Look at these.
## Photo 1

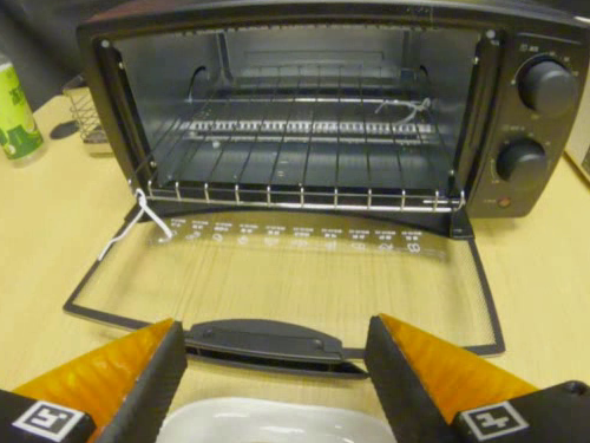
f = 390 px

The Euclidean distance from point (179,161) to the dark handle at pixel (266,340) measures 21.4 centimeters.
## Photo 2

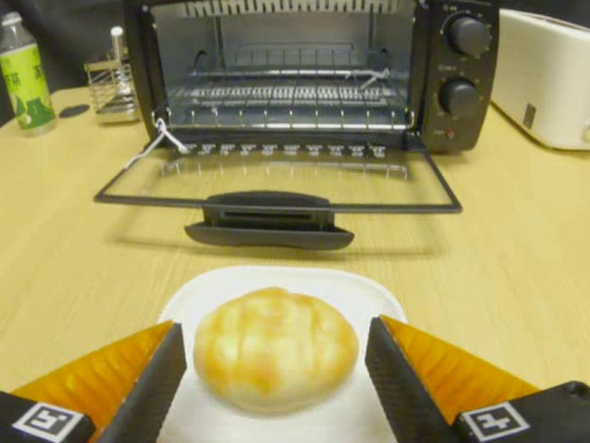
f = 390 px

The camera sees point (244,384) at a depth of 15.3 centimeters.
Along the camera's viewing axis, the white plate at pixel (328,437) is 15.8 centimeters out.
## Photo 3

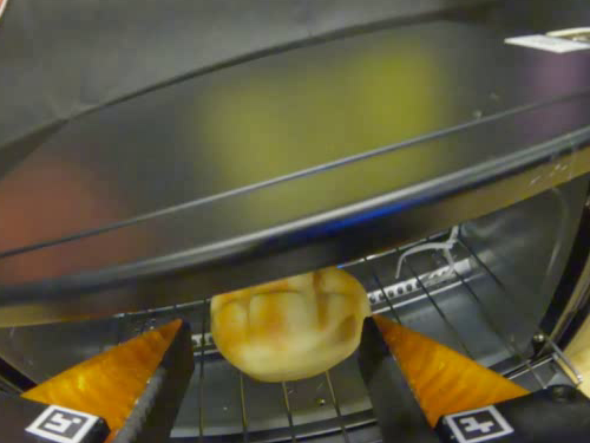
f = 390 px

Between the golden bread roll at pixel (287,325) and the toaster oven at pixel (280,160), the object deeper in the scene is the golden bread roll.
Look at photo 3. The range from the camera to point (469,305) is 22.1 centimeters.
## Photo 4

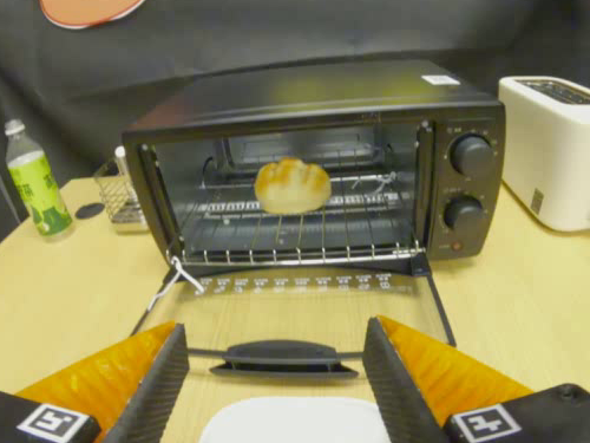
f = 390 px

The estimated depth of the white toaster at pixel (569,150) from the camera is 33.0 centimeters.
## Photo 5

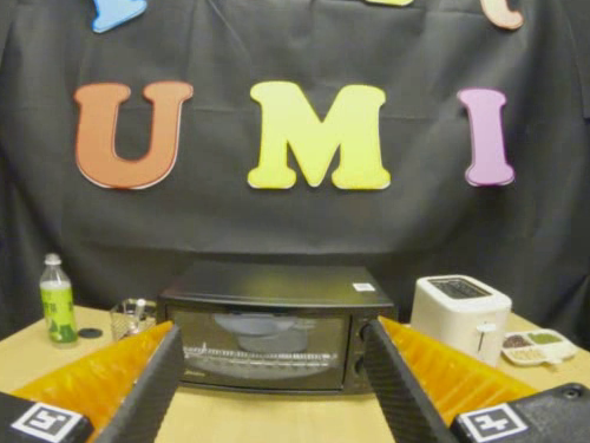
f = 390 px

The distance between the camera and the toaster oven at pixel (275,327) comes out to 51.1 centimeters.
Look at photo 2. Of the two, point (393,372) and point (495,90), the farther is point (495,90).
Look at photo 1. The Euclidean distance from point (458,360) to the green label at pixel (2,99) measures 51.3 centimeters.
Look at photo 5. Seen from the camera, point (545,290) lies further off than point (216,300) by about 49.0 centimeters.
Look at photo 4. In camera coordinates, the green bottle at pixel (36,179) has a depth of 45.3 centimeters.
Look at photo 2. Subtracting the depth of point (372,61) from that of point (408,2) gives -23.0 centimeters.
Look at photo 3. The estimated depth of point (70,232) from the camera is 8.9 centimeters.
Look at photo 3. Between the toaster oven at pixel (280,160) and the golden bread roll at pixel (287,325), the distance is 7.7 centimeters.
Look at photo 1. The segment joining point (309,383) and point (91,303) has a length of 17.7 centimeters.
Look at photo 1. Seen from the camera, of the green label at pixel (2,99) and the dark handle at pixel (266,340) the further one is the green label.
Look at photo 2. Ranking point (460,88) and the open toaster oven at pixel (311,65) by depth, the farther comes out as the open toaster oven at pixel (311,65).
